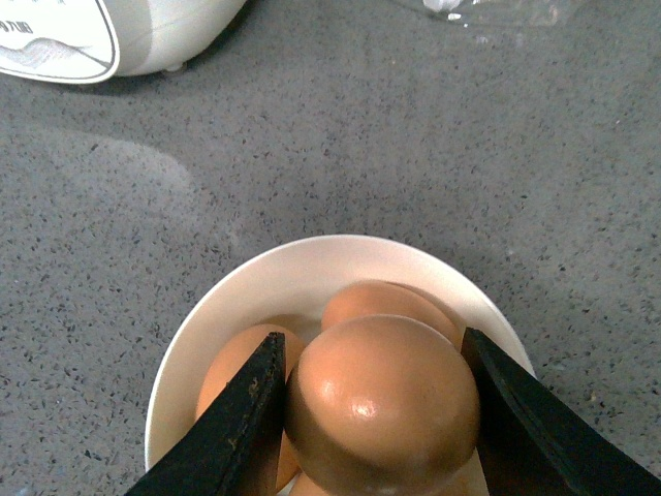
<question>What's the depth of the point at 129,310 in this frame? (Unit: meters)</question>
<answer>0.195</answer>
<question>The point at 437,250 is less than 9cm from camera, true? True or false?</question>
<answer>false</answer>
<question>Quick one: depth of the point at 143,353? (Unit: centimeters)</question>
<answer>18.3</answer>
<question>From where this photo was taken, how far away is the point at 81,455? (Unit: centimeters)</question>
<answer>16.4</answer>
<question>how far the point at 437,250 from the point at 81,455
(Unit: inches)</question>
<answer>6.9</answer>
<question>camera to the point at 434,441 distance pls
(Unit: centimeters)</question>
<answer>7.5</answer>
